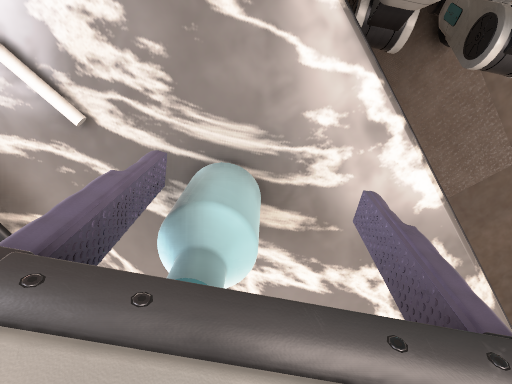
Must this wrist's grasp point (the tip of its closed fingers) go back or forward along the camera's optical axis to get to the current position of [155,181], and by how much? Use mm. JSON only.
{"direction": "back", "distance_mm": 22}

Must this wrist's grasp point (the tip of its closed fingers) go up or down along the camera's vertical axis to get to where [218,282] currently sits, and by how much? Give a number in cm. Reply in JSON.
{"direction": "down", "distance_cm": 4.5}

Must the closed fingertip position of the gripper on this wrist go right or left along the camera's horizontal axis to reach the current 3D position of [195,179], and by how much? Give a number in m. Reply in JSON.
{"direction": "left", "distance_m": 0.047}

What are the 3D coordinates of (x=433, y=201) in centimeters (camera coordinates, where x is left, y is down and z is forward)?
(-14.6, 0.8, 25.8)

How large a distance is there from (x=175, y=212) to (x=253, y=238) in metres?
0.046

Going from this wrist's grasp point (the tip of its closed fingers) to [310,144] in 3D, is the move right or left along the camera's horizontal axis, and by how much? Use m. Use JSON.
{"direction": "right", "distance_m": 0.038}

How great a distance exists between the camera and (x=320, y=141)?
0.243 metres

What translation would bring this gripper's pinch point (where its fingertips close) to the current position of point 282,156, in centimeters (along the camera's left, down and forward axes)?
(-1.6, -2.5, 4.1)

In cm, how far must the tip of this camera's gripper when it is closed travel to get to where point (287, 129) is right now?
5.9

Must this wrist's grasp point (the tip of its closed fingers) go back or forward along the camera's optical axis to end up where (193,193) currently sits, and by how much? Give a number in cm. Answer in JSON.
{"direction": "back", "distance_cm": 1.9}

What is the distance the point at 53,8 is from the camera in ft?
0.706

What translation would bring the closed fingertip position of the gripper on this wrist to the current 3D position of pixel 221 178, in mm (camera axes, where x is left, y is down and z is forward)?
(28, -6, 2)

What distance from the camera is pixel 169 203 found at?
26.8 cm

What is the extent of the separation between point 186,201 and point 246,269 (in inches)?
2.05

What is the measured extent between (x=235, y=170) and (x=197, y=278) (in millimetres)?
109

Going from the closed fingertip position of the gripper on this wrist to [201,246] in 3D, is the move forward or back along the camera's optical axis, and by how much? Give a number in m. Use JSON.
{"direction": "back", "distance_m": 0.048}

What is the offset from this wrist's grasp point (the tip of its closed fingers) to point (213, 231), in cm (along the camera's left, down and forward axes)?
(2.7, 2.3, -4.3)

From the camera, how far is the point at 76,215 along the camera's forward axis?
0.374 feet

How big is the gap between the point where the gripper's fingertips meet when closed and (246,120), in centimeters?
6.2

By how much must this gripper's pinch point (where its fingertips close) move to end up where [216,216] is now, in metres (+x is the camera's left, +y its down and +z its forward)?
(0.026, 0.016, -0.039)
